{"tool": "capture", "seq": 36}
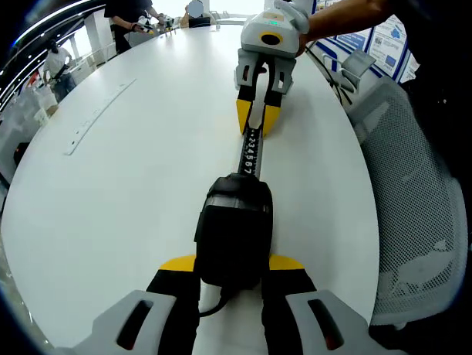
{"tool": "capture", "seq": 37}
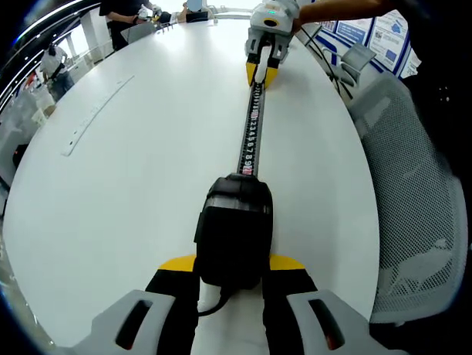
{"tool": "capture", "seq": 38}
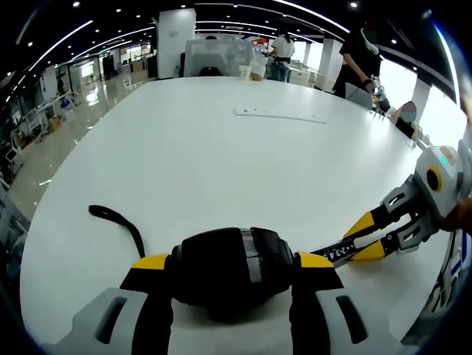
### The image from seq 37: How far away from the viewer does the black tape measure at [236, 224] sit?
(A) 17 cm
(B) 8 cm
(B)

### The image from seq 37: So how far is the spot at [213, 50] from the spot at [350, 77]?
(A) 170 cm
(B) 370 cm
(A)

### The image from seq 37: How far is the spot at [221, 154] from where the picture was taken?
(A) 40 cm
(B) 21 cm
(B)

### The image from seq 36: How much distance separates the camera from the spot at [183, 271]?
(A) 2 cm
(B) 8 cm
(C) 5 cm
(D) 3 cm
(B)

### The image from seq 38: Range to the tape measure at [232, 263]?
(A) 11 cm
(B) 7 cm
(B)

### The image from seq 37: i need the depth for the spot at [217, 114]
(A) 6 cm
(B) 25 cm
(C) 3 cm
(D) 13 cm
(B)

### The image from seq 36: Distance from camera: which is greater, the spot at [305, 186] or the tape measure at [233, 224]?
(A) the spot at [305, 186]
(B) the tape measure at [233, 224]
(A)

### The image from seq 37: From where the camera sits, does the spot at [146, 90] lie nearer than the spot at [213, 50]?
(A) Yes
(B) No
(A)

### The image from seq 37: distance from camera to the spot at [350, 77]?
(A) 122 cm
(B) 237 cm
(A)

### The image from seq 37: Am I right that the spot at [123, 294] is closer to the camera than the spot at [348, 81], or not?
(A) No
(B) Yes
(B)

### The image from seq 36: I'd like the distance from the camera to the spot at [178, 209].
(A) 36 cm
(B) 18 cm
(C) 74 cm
(B)

